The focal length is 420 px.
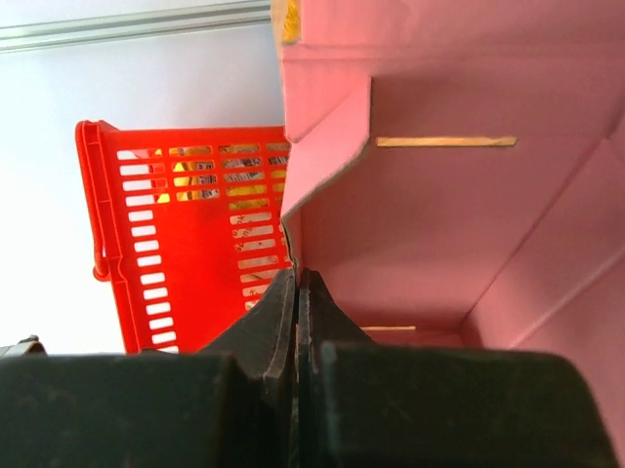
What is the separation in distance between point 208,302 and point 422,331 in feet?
0.847

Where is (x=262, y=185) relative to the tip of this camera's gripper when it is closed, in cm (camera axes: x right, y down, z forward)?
(-4.2, -6.9, 29.5)

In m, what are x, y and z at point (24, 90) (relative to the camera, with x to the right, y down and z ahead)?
(-0.506, -0.253, 0.709)

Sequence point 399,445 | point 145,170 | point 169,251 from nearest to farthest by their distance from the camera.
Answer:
1. point 399,445
2. point 169,251
3. point 145,170

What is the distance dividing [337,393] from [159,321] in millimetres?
432

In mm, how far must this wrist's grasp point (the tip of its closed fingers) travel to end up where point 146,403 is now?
118

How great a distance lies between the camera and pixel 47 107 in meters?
0.718

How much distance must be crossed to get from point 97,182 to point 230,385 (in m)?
0.414

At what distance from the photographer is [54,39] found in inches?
27.41

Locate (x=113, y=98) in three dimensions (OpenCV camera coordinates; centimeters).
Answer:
(-35.8, -24.4, 73.6)

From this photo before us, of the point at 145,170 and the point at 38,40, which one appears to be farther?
the point at 38,40

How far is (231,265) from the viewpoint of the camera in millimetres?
438

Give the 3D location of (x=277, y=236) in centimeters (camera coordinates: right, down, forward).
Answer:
(-3.8, 0.3, 45.0)

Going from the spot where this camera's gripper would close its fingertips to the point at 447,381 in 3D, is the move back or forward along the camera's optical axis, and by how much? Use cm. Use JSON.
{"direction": "back", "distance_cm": 11.6}

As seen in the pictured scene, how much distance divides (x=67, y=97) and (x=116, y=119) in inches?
3.60

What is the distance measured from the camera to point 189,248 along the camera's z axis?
42.6 centimetres

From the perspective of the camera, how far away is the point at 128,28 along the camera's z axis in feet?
2.348

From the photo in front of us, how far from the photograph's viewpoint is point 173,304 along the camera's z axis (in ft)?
1.390

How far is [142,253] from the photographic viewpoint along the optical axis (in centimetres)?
41.3

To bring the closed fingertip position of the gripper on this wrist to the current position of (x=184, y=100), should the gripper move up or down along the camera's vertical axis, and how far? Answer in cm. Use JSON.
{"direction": "up", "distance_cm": 26.2}

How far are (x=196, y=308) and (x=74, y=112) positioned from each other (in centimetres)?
51.7

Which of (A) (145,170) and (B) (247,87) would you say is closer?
(A) (145,170)

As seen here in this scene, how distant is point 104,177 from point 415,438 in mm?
429

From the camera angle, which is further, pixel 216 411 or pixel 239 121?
pixel 239 121

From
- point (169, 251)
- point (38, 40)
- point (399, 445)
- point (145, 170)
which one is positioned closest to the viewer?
point (399, 445)

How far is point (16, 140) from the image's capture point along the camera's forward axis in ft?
2.336

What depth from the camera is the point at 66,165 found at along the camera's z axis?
72.8 cm
